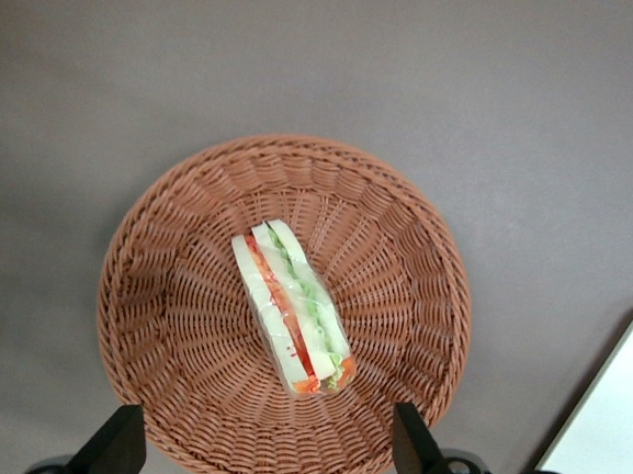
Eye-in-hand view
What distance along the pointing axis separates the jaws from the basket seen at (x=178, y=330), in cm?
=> 20.7cm
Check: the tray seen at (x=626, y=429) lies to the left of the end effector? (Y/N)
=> N
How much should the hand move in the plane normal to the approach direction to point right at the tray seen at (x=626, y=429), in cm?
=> Right: 30.6cm and down: 14.0cm
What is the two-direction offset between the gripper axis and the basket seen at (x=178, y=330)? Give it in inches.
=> Left: 4.5in and down: 1.4in
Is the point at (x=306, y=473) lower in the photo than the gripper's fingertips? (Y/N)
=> Y
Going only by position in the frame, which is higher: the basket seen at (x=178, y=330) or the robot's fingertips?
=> The basket seen at (x=178, y=330)
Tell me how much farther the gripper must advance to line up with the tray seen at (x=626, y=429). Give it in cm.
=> 22.1cm
